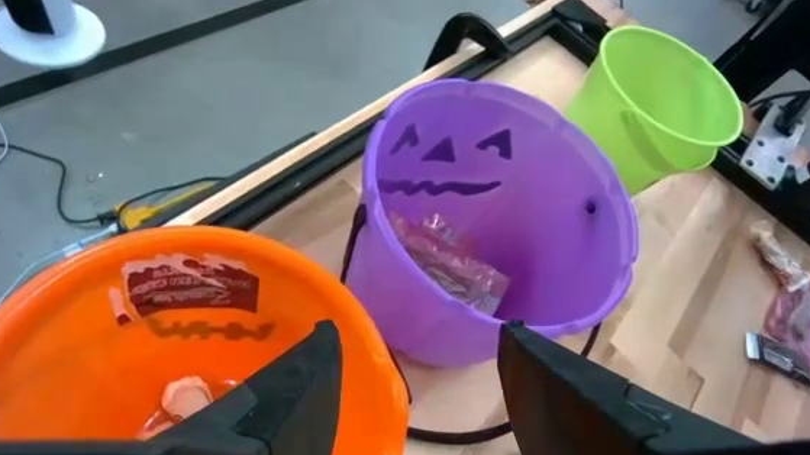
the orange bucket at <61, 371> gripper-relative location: 15.3 cm to the left; 6.3 cm down; 8.2 cm forward
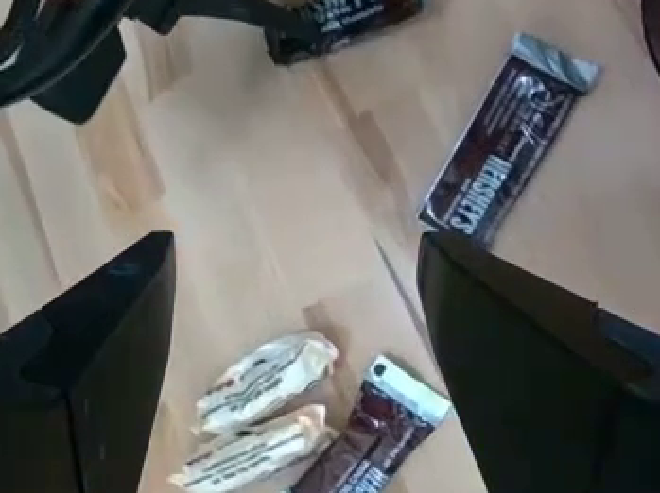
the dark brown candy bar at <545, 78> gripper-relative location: 9.5 cm to the right; 0.5 cm up; 12.4 cm forward
